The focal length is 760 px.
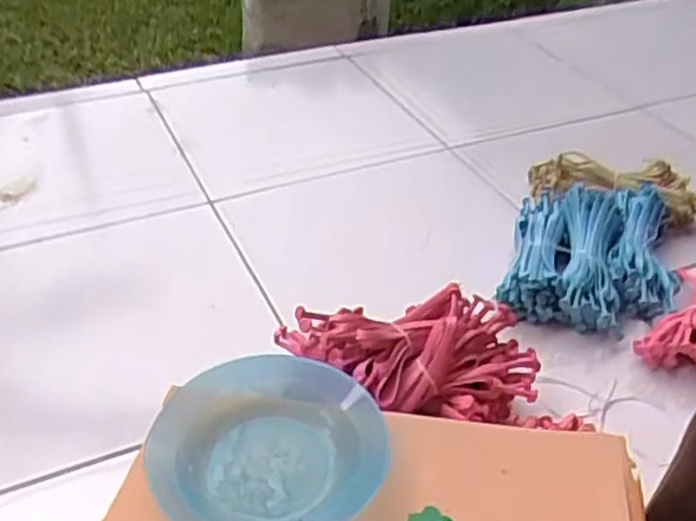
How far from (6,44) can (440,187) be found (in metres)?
1.348

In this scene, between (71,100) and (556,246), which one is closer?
(556,246)

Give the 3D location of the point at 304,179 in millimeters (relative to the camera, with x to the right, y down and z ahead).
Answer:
(-62, -117, 1102)

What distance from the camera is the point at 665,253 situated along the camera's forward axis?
0.934m

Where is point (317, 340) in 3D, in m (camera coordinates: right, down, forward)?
(-0.027, 0.072, 0.680)

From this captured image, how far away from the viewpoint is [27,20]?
6.910 feet

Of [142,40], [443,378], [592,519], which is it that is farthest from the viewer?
[142,40]

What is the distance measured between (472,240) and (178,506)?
1109 mm

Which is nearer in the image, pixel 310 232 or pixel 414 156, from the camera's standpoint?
pixel 414 156

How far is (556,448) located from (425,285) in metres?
1.098

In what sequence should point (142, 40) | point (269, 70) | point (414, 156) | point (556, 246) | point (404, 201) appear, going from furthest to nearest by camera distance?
point (142, 40) > point (269, 70) > point (404, 201) > point (414, 156) > point (556, 246)

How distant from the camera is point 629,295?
85.1 centimetres

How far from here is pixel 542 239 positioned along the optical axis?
89.9 centimetres

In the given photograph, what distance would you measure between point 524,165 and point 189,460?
3.307 ft

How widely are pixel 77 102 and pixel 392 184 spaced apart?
1.789ft

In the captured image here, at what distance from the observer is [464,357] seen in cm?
72.9

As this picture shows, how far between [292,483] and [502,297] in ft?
1.597

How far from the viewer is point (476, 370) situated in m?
0.729

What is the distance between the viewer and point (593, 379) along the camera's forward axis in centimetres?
88.3

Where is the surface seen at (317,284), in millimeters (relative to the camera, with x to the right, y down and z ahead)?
(-56, 45, 1417)

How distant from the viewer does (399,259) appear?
142.6cm

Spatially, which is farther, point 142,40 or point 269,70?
point 142,40

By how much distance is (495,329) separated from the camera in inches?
29.57
